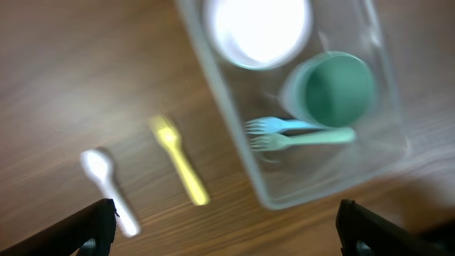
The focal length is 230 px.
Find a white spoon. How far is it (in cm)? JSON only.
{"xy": [97, 163], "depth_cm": 35.1}
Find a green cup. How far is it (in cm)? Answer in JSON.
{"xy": [328, 94], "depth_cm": 22.8}
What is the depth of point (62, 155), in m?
0.349
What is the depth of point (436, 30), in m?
0.323
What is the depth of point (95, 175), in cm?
35.4
